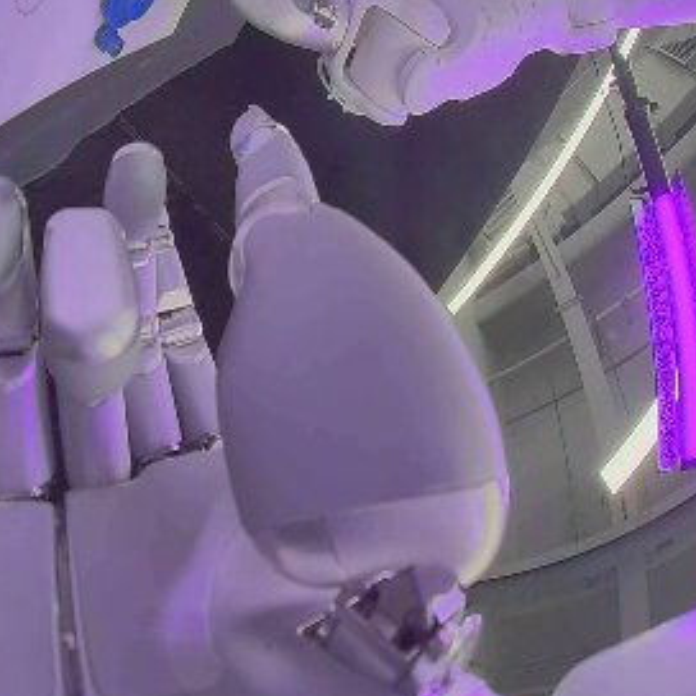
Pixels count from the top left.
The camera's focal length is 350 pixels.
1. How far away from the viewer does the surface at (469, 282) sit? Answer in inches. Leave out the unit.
91.6
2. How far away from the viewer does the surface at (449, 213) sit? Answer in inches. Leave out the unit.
47.9
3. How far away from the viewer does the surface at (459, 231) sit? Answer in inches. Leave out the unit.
49.8
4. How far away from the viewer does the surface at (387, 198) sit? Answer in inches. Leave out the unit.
44.4
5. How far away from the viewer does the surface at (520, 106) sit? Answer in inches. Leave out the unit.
42.8
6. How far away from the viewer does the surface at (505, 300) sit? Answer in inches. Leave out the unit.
102.6
